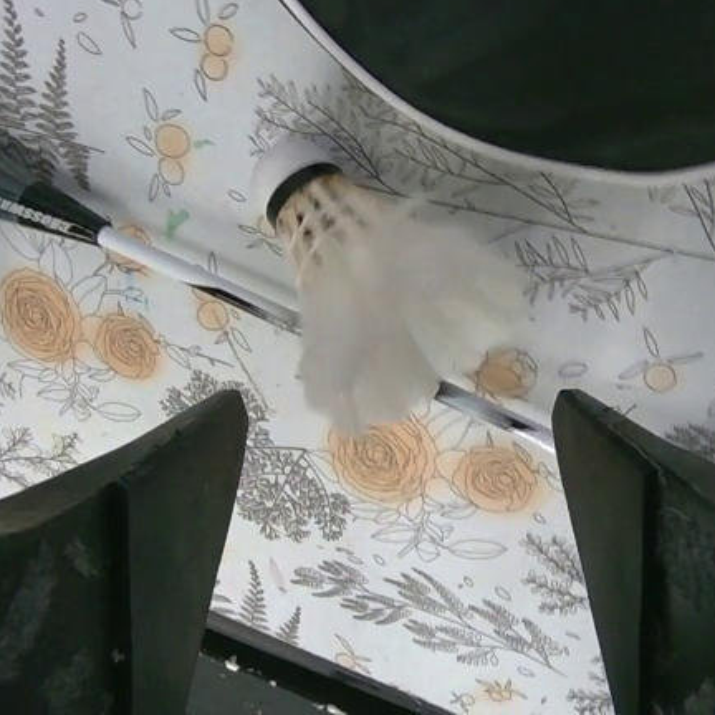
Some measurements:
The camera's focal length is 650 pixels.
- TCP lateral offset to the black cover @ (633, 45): 57mm right.
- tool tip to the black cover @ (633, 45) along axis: 69mm.
